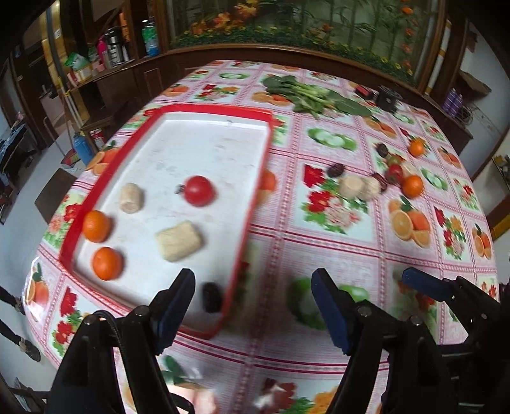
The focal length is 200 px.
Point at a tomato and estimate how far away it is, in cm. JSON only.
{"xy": [199, 190], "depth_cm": 18.7}
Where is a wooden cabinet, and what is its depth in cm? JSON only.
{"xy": [112, 79], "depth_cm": 85.6}
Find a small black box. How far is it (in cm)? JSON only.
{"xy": [387, 98], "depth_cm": 35.0}
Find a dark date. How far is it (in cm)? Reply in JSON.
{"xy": [211, 297], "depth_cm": 14.3}
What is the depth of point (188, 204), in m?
0.206
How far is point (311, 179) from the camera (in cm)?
23.2
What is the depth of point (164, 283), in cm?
16.2
